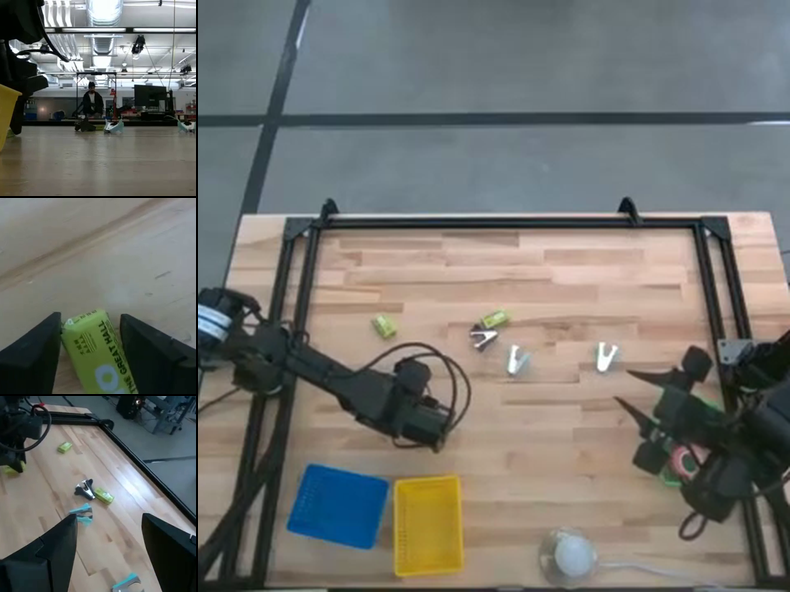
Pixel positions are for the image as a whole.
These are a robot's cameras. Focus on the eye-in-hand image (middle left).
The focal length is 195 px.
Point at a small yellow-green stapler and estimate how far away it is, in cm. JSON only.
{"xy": [93, 343], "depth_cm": 9.6}
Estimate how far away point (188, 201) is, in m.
0.126
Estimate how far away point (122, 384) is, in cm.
9.7
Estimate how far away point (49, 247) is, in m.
0.123
